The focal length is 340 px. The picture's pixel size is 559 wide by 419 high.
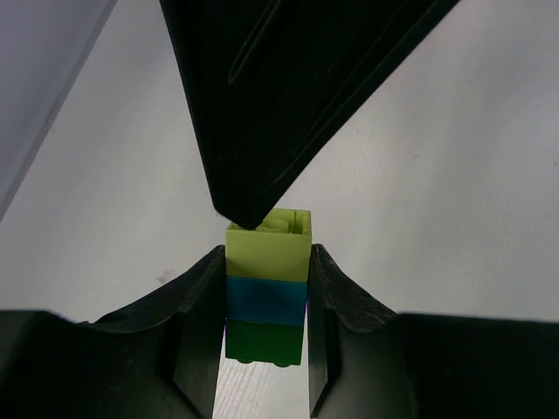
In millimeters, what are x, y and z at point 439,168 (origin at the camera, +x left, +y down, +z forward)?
(-169, -48, 350)

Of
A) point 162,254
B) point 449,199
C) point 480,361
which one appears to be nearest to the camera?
point 480,361

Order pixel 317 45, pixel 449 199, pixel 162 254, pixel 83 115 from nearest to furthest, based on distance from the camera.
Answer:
pixel 317 45 < pixel 449 199 < pixel 162 254 < pixel 83 115

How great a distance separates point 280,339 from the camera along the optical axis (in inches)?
5.28

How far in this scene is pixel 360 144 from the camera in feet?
1.228

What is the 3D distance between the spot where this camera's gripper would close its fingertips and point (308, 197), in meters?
0.228

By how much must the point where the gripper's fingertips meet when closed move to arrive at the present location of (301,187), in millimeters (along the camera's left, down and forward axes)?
(-34, -47, 226)

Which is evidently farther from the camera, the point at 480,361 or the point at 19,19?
the point at 19,19

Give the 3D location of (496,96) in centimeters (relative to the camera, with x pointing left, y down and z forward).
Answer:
(-23.3, -12.5, 35.6)

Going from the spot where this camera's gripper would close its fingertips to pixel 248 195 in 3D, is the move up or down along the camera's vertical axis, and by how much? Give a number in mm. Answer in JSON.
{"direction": "up", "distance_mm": 22}

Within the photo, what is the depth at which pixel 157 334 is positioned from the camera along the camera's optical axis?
0.059 metres

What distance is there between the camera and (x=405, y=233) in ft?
1.121

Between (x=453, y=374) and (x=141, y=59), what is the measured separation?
53.4 centimetres

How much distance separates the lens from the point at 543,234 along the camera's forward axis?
316mm

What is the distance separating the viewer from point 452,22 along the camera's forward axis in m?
0.388

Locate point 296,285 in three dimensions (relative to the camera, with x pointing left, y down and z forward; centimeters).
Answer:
(-0.8, 2.6, 12.6)

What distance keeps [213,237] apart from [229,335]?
0.835 ft

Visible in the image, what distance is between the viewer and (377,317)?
0.075m

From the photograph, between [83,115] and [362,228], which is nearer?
[362,228]

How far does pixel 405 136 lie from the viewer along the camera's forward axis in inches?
14.41

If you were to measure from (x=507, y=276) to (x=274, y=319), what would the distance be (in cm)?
28.3

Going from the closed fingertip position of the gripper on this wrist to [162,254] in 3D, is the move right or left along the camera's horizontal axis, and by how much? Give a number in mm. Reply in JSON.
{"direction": "left", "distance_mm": 124}

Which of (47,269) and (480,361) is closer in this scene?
(480,361)

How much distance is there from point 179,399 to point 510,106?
1.352 feet

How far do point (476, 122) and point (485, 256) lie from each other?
0.140 m

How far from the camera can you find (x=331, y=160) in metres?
0.377

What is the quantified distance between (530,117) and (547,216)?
0.104 metres
